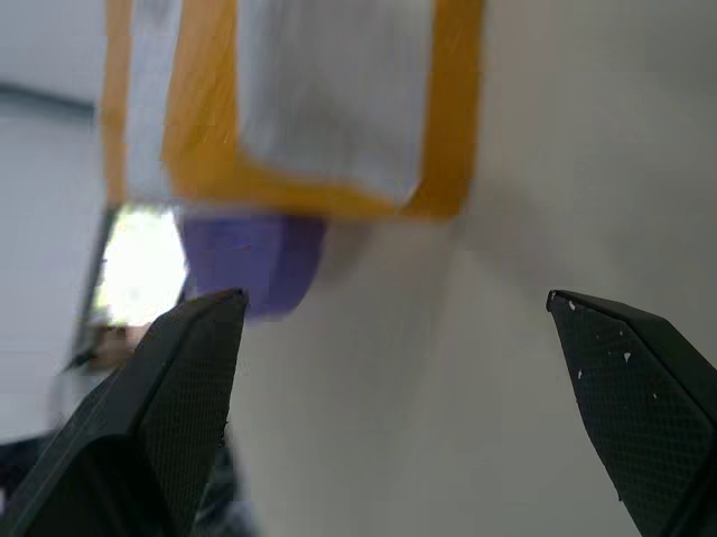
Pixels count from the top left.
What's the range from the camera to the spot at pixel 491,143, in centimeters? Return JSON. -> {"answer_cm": 17.1}
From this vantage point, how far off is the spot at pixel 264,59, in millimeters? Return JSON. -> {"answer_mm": 117}
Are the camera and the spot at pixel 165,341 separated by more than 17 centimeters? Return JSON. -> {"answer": false}
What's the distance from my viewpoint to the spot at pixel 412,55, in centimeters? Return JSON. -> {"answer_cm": 14.8}
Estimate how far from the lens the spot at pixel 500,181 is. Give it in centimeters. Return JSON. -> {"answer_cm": 16.8}
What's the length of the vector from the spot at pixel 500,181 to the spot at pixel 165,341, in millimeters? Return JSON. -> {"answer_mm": 138}
